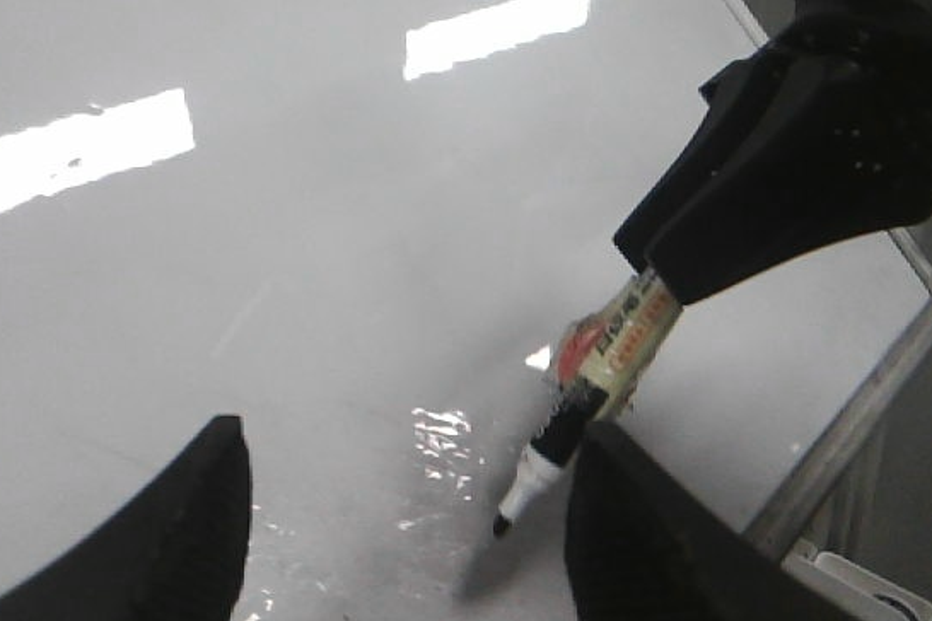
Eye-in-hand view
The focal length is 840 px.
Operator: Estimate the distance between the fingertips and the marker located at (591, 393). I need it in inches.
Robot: The marker located at (591, 393) is 6.1 in away.
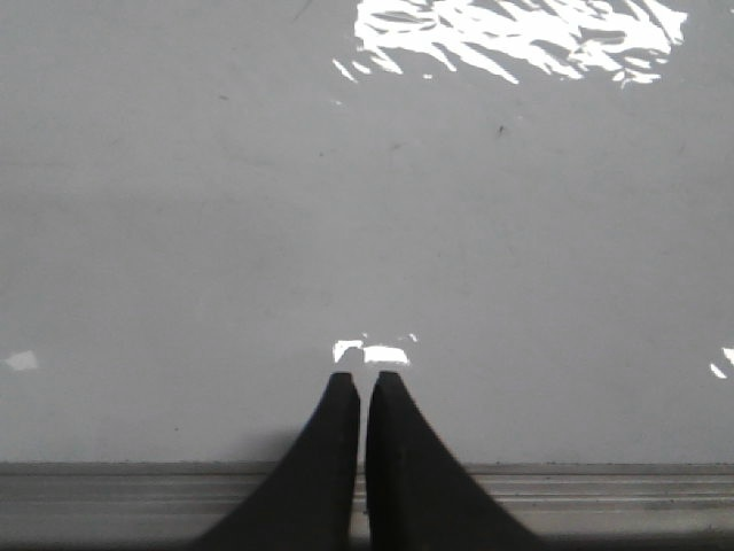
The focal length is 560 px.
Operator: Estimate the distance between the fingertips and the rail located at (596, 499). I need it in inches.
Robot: The rail located at (596, 499) is 2.9 in away.
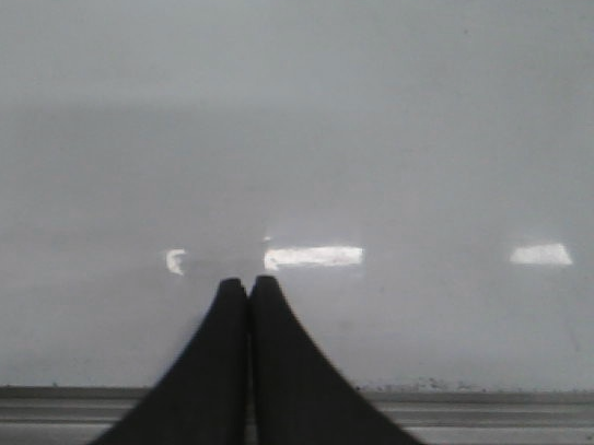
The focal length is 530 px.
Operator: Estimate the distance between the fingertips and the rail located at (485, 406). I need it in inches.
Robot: The rail located at (485, 406) is 3.1 in away.
